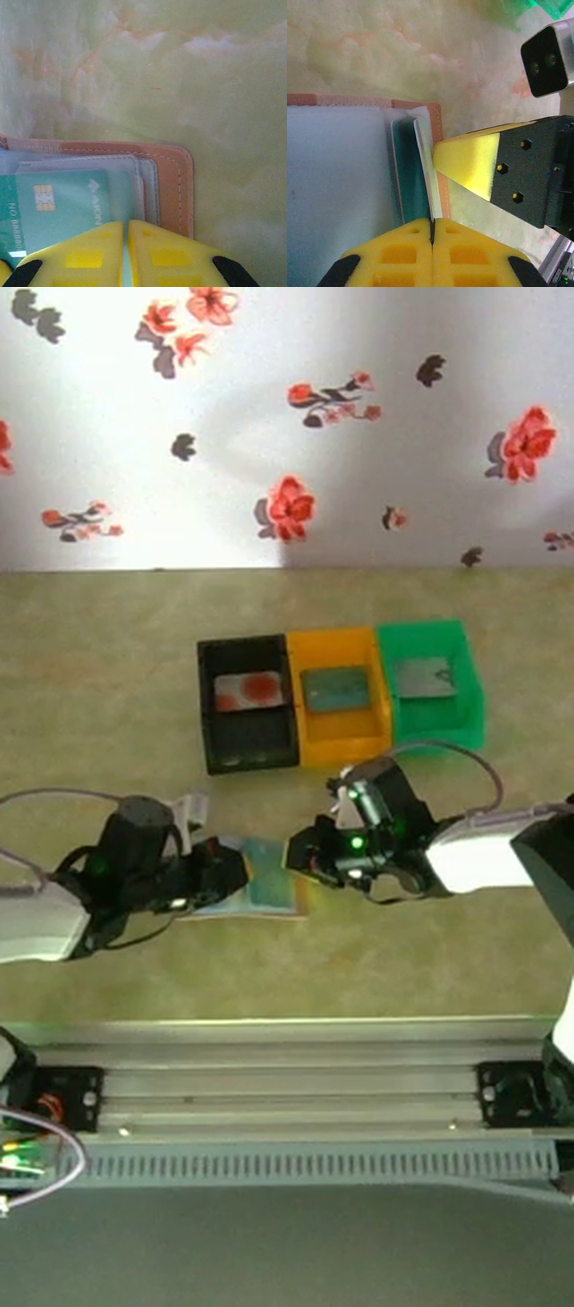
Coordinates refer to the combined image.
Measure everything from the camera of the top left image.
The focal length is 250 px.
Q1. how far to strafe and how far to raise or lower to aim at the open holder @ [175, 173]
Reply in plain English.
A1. Pointing the fingers straight at the open holder @ [175, 173] calls for a shift of 1.6 centimetres to the right and 2.7 centimetres up.

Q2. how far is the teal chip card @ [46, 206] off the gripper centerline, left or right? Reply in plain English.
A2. The side offset from the fingertips to the teal chip card @ [46, 206] works out to 3.4 centimetres to the left.

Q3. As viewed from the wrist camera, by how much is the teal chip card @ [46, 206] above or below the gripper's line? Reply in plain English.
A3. On the wrist cam picture, the teal chip card @ [46, 206] is away from where the fingers aim, vertically, by 0.3 centimetres up.

